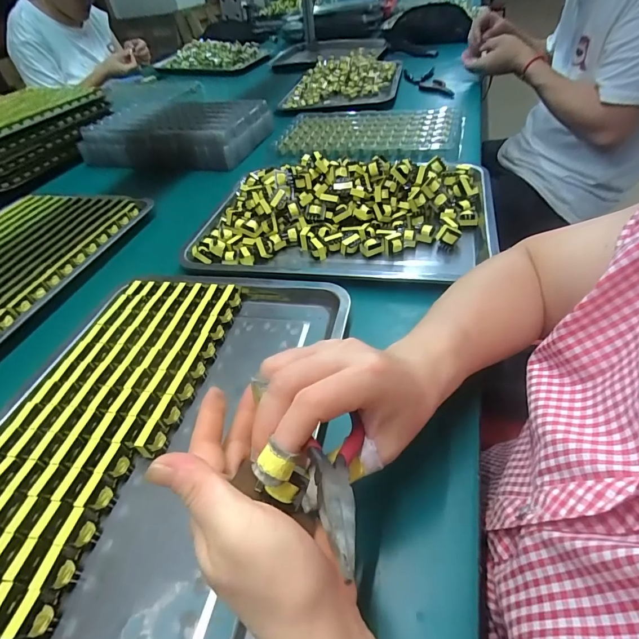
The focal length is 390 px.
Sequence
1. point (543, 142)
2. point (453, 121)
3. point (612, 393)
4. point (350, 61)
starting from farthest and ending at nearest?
point (350, 61), point (543, 142), point (453, 121), point (612, 393)

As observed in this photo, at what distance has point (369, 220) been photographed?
503 mm

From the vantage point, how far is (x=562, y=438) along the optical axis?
229 millimetres

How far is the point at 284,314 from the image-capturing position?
424 millimetres

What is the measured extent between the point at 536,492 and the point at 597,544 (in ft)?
0.170

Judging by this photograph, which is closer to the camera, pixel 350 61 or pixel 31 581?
pixel 31 581

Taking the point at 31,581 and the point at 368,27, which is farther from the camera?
the point at 368,27

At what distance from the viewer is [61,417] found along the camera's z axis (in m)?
0.333

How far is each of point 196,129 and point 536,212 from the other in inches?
33.13

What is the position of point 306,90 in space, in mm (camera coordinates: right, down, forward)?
(-34, -584, 988)

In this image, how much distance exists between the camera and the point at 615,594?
16.9 cm

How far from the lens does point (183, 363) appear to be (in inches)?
14.14

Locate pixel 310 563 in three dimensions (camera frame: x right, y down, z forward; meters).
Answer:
(-0.004, 0.101, 0.161)

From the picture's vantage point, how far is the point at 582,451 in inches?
8.44

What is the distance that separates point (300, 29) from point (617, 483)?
5.974 feet

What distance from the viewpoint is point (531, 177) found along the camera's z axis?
92.4 cm

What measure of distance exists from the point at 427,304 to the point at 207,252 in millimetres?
286

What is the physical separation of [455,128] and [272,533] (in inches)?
28.44

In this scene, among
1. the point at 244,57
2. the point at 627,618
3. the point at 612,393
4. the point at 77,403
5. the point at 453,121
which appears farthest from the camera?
the point at 244,57

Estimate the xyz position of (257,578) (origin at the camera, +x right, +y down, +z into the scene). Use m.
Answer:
(-0.024, 0.102, 0.153)

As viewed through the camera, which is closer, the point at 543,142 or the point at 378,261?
the point at 378,261

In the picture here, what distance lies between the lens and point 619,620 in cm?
16.5

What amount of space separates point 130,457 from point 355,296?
261 millimetres
